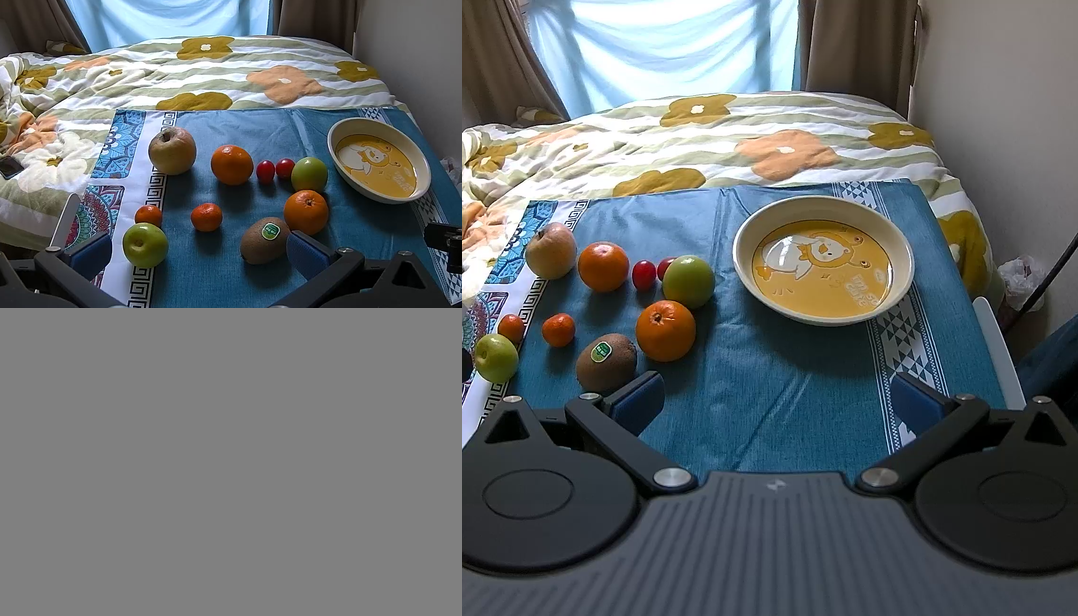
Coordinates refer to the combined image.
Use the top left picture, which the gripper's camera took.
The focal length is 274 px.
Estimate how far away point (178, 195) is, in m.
0.40
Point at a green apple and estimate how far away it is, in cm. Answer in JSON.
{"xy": [146, 245], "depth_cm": 29.4}
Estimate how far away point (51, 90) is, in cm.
105.8
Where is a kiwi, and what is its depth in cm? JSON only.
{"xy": [263, 240], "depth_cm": 29.8}
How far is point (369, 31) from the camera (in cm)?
117.0
